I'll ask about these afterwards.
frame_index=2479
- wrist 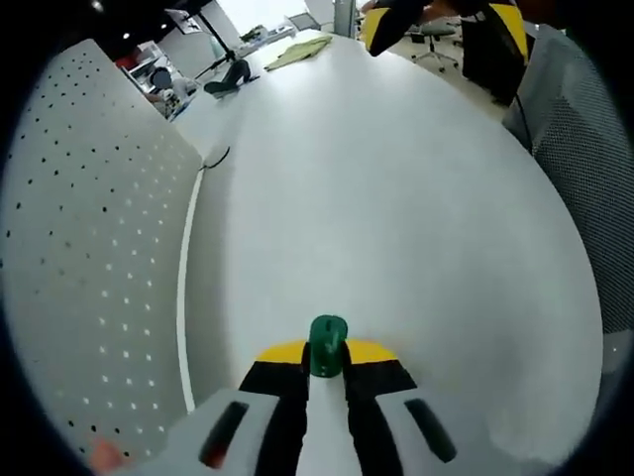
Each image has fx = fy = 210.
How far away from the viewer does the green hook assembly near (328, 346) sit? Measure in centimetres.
11.7 cm
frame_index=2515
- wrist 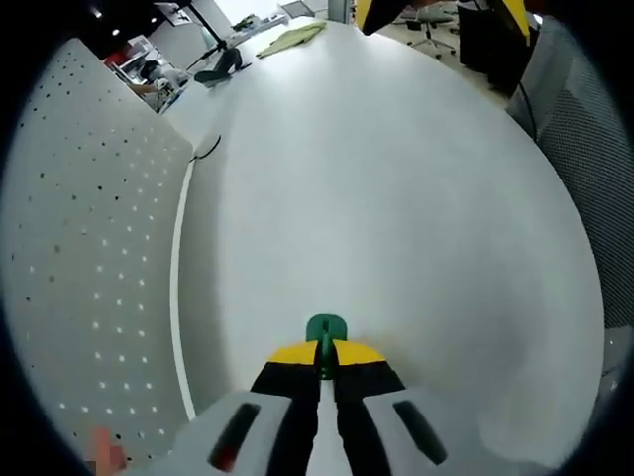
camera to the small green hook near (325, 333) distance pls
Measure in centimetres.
12.1 cm
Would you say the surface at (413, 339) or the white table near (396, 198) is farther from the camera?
the white table near (396, 198)
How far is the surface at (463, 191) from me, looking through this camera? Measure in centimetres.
12.9 cm
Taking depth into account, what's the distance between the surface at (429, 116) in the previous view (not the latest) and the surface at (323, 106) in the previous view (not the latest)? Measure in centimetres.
15.0 cm
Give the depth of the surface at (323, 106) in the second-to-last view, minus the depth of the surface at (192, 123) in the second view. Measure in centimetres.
-11.9 cm
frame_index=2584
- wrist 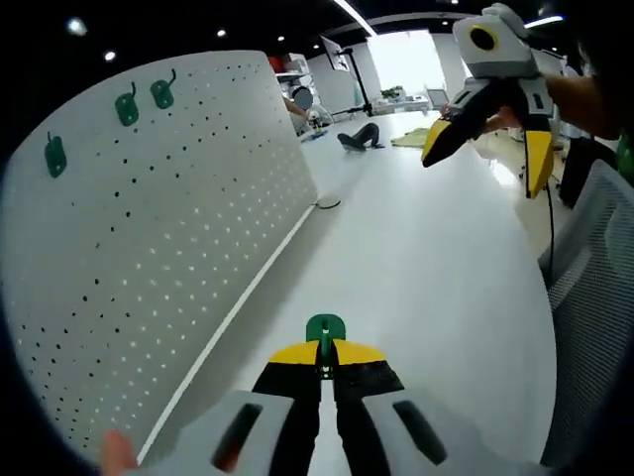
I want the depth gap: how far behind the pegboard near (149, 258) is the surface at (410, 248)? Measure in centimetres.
11.2 cm
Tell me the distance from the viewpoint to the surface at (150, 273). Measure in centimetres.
17.2 cm
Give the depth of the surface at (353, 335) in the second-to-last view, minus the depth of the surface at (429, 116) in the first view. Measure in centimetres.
-6.3 cm
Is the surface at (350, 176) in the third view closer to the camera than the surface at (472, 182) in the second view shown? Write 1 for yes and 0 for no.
0
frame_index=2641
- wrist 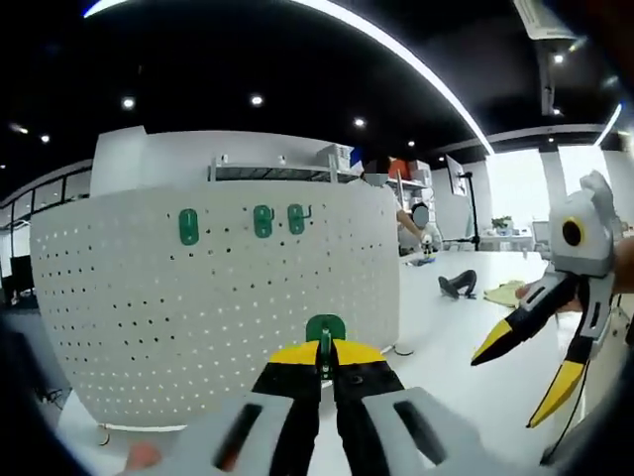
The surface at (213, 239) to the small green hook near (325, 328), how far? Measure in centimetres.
19.0 cm
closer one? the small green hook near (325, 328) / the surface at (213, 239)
the small green hook near (325, 328)
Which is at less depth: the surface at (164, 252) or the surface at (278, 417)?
the surface at (278, 417)
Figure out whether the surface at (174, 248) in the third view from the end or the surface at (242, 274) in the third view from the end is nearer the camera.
the surface at (242, 274) in the third view from the end
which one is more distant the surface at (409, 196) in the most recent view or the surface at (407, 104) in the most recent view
the surface at (409, 196) in the most recent view
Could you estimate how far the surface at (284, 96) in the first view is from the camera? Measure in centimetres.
32.1 cm
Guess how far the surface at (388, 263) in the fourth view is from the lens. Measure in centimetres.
42.9 cm
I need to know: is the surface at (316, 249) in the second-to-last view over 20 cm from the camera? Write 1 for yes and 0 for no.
1
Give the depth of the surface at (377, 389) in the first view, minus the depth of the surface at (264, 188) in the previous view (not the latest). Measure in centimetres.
-27.6 cm
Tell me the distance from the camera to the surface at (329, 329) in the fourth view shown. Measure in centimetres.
12.5 cm
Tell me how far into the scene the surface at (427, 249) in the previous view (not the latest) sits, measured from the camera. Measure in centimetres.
27.1 cm
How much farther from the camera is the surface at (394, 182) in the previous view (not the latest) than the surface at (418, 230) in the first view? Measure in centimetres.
30.9 cm
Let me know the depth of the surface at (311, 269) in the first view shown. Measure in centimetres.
16.2 cm
